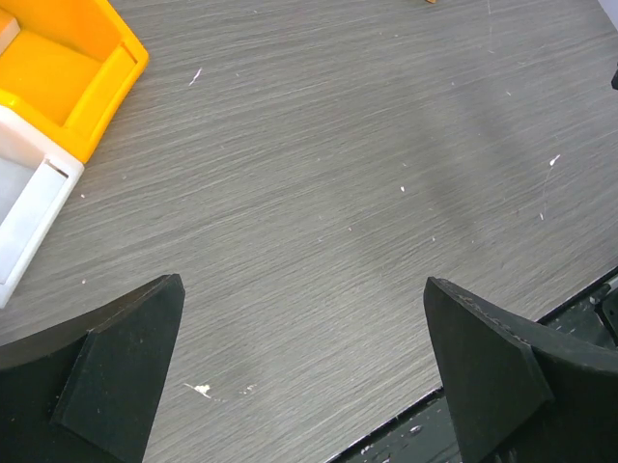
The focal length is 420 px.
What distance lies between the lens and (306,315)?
374 mm

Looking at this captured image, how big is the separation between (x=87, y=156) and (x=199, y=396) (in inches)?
8.28

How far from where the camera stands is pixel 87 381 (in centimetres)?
8.5

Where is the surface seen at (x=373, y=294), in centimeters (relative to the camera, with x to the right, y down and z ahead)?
(6.2, 6.1, 40.0)

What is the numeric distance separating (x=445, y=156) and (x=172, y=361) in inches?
14.06

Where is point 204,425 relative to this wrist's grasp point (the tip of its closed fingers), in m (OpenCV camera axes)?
(-0.079, 0.134, 0.176)

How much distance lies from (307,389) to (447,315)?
259 mm

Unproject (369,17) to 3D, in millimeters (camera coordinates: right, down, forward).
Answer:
(74, -260, 506)

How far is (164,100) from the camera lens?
0.395m

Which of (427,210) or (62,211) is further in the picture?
(427,210)

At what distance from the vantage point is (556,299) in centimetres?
46.7

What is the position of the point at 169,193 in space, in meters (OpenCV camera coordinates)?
(-0.124, -0.034, 0.370)

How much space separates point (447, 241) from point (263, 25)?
12.15 inches

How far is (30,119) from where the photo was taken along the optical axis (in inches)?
11.26

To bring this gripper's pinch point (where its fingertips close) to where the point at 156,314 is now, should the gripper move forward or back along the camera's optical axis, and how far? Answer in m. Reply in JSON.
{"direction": "back", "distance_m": 0.025}

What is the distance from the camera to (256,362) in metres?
0.350

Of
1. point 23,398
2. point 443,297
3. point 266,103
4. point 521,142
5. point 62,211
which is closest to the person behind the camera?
point 23,398

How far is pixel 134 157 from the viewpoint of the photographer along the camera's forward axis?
0.370 m

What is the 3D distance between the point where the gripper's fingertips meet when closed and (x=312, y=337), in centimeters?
23.4

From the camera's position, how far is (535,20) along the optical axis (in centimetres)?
60.6

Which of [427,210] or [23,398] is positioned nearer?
[23,398]

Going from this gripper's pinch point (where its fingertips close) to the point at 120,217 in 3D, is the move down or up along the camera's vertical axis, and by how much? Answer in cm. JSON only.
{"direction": "up", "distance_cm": 3.1}

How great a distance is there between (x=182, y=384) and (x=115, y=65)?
0.880 feet

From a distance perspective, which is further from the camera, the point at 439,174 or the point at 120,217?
the point at 439,174

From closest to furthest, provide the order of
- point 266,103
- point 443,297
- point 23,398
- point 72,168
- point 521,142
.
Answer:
1. point 23,398
2. point 443,297
3. point 72,168
4. point 266,103
5. point 521,142

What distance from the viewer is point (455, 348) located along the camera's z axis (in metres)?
0.120

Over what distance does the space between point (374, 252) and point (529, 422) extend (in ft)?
1.099
